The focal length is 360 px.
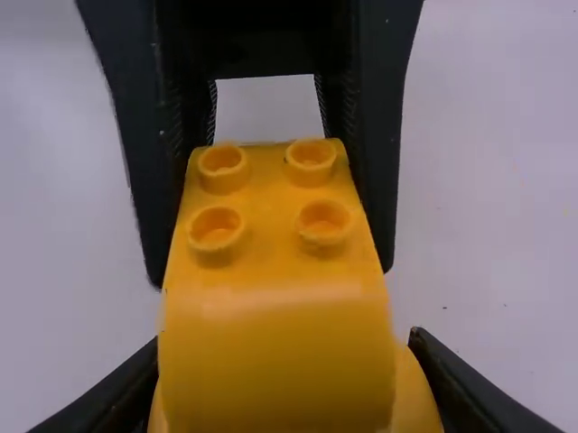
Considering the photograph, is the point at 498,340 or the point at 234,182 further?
the point at 498,340

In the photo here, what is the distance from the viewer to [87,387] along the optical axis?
0.325 feet

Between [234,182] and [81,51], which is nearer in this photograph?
[234,182]

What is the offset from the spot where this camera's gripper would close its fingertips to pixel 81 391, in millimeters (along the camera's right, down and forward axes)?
(-59, 13, 4)

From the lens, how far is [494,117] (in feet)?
0.66

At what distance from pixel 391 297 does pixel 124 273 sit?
94 mm

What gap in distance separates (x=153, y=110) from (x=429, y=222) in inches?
4.63

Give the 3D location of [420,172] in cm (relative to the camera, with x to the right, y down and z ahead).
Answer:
(6.1, -2.3, 16.7)

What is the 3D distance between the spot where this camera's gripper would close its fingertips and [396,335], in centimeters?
3.8

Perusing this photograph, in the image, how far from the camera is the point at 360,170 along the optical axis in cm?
6.9

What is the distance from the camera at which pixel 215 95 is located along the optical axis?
13.5 cm

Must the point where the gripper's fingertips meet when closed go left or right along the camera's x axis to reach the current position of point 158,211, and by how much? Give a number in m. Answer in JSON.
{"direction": "left", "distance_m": 0.025}

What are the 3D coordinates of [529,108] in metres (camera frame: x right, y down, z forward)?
(0.144, -0.067, 0.210)

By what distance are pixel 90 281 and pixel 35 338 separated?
2.3 cm

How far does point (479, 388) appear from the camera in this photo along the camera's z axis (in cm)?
6.2

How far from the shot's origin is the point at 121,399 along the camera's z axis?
0.06m

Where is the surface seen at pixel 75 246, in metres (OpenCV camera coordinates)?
(-0.080, 0.010, 0.132)

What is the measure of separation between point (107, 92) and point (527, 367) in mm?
238

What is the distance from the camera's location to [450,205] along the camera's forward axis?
153 millimetres

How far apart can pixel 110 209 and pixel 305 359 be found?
12.1cm

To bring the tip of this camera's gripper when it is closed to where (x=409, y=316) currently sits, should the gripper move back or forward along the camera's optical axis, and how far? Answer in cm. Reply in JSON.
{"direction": "forward", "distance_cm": 2.2}

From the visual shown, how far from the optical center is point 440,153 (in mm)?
177

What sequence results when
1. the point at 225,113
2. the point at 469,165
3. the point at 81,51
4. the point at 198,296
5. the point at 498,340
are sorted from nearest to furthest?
the point at 198,296 → the point at 498,340 → the point at 469,165 → the point at 225,113 → the point at 81,51

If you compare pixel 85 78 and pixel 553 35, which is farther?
pixel 553 35

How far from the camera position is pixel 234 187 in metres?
0.07

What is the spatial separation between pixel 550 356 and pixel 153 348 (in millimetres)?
117

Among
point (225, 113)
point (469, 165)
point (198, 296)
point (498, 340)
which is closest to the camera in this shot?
point (198, 296)
